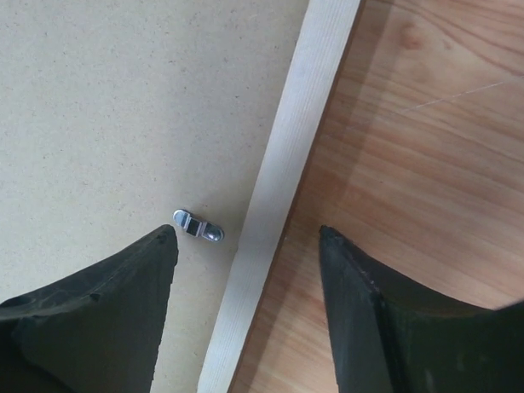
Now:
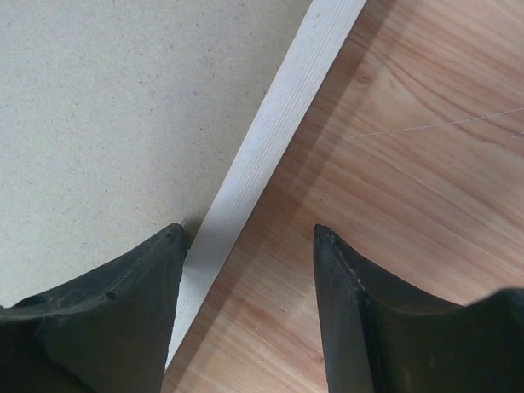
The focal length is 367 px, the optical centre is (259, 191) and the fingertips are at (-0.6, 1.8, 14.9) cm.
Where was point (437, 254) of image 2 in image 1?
[523, 227]
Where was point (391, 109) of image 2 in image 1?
[449, 73]
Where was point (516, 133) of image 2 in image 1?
out of view
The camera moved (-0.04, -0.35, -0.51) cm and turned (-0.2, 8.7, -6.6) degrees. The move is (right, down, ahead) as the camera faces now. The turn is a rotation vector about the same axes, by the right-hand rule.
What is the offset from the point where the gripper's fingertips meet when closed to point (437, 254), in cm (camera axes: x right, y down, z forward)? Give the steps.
In image 1: (523, 227)
Lens distortion: small
Without the rotation = (523, 227) rotated by (0.2, -8.7, 6.6) degrees = (441, 247)
Parallax in y = 247 − 254 = -7 px, too small to triangulate
Estimated depth ≈ 14.7 cm
Right of the camera = (x − centre x) × depth ÷ focal length = (437 − 259) × 14.7 ÷ 367 = 7.1 cm
Down from the camera = (y − centre y) × depth ÷ focal length = (254 − 191) × 14.7 ÷ 367 = 2.5 cm
Offset = (right, down, depth) − fingertips = (7.1, 2.5, 14.7) − (-0.6, 1.8, 14.9) = (7.7, 0.7, -0.2) cm
Between the fingers? no
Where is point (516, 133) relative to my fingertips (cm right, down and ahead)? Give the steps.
In image 1: out of view, so can't triangulate
Estimated depth ≈ 12.9 cm
Right of the camera ≈ 9.2 cm
Down from the camera ≈ -2.1 cm
Offset = (right, down, depth) − fingertips = (9.2, -2.1, 12.9) − (-0.6, 1.8, 14.9) = (9.8, -3.9, -2.0) cm
Between the fingers? no
